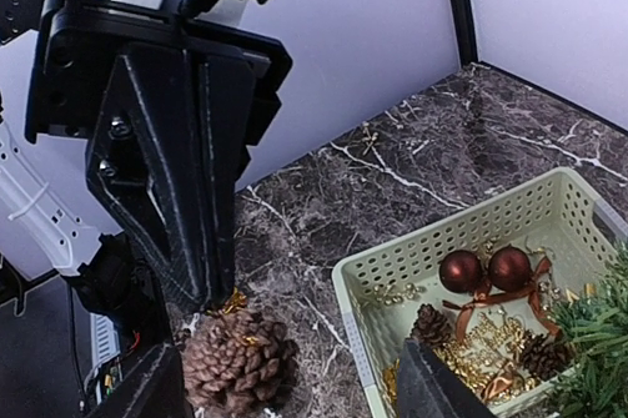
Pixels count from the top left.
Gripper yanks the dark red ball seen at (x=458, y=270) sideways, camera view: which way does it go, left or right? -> left
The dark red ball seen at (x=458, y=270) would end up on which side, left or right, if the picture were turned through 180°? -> left
